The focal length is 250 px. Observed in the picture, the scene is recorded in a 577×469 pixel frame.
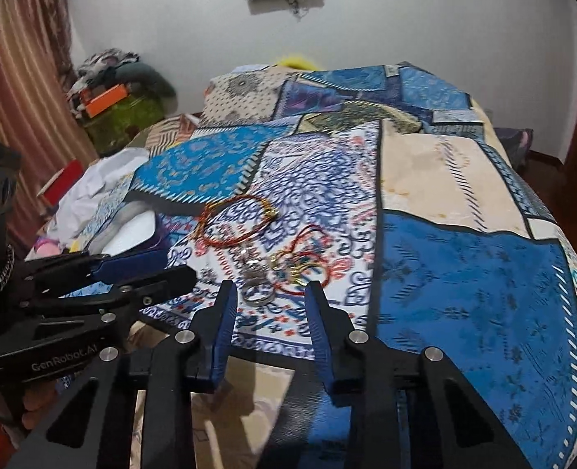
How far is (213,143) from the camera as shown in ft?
1.329

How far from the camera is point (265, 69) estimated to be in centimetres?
66.2

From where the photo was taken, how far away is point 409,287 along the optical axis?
0.140 meters

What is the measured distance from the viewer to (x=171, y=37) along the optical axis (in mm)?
1155

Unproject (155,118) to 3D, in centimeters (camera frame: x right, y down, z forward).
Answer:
(-93.9, -83.2, 150.3)

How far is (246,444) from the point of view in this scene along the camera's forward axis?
0.077 m

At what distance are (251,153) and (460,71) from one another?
1482mm

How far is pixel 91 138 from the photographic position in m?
1.327

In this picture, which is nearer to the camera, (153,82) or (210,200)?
(210,200)

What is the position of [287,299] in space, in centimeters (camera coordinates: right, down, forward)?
(0.0, 3.9, 14.9)

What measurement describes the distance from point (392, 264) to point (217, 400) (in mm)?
128

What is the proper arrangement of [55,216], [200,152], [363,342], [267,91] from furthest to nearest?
[55,216] > [267,91] > [200,152] > [363,342]

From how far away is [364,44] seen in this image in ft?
3.485

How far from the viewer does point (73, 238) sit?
0.570m

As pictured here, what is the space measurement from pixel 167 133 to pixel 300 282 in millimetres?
1105

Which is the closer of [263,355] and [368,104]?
[263,355]

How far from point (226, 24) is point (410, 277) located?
1623 millimetres

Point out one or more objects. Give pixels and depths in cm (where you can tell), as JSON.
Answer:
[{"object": "bracelet", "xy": [234, 219]}, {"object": "white cloth", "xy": [94, 192], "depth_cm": 64.3}, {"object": "tin", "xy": [132, 234], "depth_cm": 24.9}, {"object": "cluttered stand", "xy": [119, 114], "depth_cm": 118.9}]
